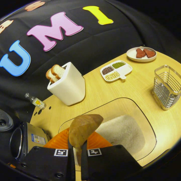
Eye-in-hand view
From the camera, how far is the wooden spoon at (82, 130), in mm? 79 mm
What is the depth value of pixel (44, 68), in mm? 534 mm
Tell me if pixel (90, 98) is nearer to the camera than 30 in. yep
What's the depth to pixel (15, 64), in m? 0.395 m
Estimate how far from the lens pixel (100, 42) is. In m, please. 0.539 m
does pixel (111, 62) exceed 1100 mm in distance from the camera nope
